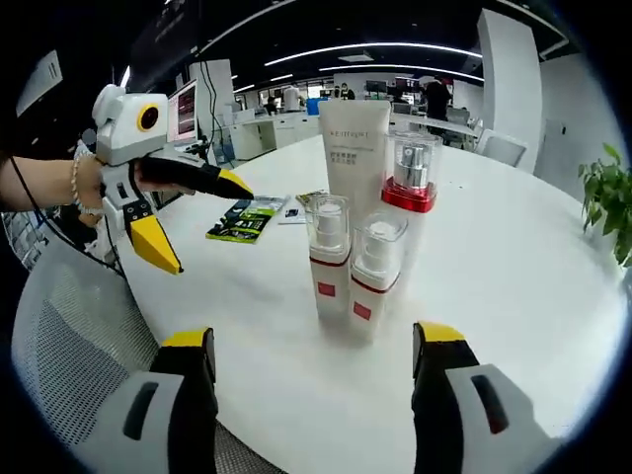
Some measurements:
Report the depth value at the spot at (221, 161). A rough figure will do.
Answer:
Approximately 350 centimetres
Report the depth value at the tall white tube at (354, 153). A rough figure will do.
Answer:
Approximately 15 centimetres
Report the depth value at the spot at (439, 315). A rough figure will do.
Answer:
Approximately 18 centimetres
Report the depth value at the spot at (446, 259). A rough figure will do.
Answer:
Approximately 25 centimetres
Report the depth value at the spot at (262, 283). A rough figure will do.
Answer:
Approximately 25 centimetres
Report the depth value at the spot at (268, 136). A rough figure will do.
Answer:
Approximately 349 centimetres
